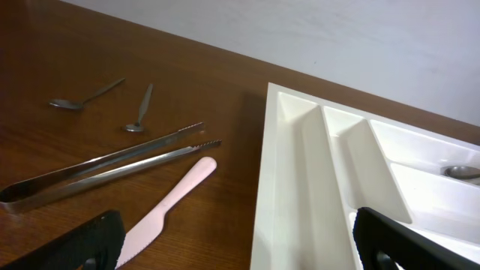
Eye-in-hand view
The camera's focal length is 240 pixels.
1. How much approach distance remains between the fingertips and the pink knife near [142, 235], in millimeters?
About 88 mm.
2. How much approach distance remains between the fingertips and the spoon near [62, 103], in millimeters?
About 235 mm.
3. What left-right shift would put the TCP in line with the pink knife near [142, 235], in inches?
Left: 3.5 in.
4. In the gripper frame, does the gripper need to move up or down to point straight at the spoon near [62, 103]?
Down.
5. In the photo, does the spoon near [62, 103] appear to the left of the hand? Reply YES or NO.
YES.
